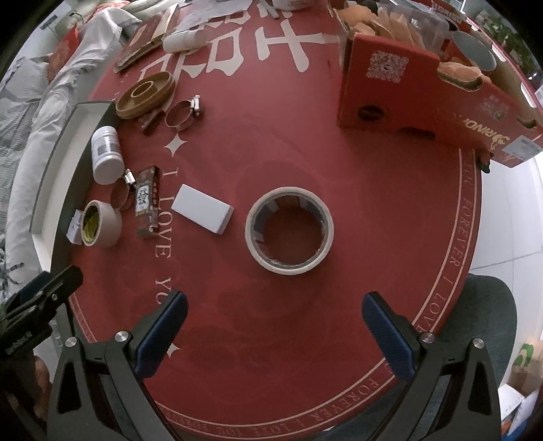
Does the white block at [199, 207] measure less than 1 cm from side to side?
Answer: No
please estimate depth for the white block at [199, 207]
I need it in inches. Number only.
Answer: 6.1
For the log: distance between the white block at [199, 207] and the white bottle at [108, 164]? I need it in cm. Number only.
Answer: 12.6
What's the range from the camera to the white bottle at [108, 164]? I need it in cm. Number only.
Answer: 16.1
